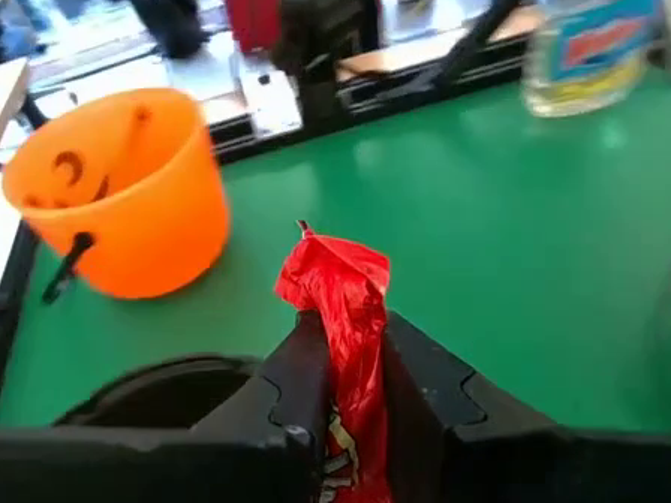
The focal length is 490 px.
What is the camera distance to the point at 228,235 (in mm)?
475

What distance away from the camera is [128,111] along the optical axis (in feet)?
1.47

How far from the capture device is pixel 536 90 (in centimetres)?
51.8

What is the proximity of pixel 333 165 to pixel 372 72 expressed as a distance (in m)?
0.15

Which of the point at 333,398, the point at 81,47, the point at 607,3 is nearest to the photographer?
the point at 333,398

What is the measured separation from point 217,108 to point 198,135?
0.29 m

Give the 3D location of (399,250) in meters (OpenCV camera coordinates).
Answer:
(0.054, -0.001, 0.434)

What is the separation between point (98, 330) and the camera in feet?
1.36

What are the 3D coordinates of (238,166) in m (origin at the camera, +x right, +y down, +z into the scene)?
(-0.113, -0.098, 0.554)

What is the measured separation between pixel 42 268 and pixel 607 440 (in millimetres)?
553

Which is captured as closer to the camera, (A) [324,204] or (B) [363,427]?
(B) [363,427]

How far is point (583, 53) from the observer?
0.48 m

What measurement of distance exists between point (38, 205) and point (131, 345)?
0.473 feet

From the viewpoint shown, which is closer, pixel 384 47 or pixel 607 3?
pixel 607 3

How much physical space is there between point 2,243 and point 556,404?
0.57 m

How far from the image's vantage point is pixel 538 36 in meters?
0.49

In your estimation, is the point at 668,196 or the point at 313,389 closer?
the point at 313,389

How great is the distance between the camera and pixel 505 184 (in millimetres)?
473

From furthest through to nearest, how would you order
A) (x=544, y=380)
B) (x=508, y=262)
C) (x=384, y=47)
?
(x=384, y=47), (x=508, y=262), (x=544, y=380)

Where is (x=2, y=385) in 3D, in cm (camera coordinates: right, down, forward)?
(-28.7, 11.6, 38.6)

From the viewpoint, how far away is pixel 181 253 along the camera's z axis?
39.8cm

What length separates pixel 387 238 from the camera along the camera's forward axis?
1.462 ft

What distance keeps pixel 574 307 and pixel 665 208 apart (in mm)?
135
